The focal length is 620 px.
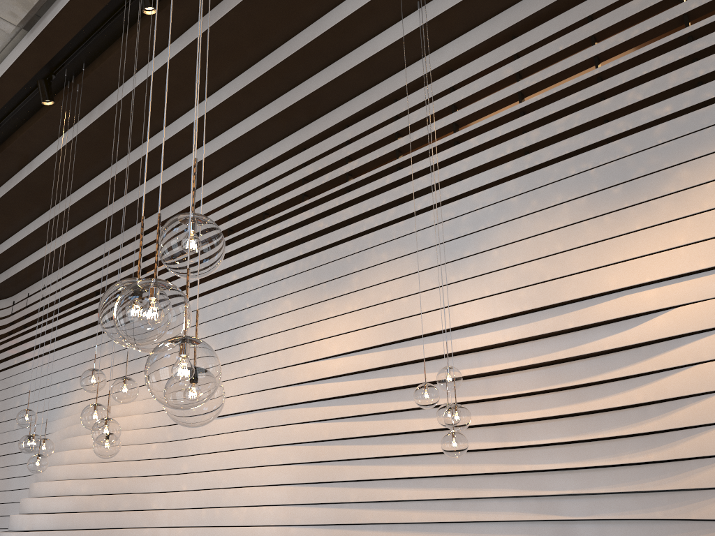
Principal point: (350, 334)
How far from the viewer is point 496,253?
15.1ft

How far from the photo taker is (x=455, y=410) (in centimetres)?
373

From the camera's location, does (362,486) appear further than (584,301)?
Yes

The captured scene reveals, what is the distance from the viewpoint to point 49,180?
7.96m

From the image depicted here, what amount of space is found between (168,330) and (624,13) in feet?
14.7

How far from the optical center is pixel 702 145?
3.81m

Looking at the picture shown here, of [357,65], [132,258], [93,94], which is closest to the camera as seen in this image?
[357,65]

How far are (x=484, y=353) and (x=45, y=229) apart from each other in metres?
7.09

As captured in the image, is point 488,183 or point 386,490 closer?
point 488,183

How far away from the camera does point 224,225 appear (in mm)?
7061

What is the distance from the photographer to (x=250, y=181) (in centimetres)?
694

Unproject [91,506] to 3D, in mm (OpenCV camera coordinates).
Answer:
(-2825, 1878, 6728)

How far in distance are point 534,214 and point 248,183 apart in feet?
11.9

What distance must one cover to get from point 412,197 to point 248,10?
2.17 metres

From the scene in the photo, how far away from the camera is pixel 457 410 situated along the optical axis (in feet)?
12.2

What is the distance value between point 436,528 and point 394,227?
8.35ft

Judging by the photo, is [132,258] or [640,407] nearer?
[640,407]

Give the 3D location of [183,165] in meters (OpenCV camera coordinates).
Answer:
(-1.95, -1.98, 7.17)

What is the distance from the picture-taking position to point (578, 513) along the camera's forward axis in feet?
14.8

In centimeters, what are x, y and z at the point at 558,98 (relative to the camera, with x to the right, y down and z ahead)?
(157, -179, 465)

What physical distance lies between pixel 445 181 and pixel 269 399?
2.58 m

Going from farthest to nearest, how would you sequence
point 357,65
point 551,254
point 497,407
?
point 357,65, point 497,407, point 551,254

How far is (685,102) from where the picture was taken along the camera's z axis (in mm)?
3932
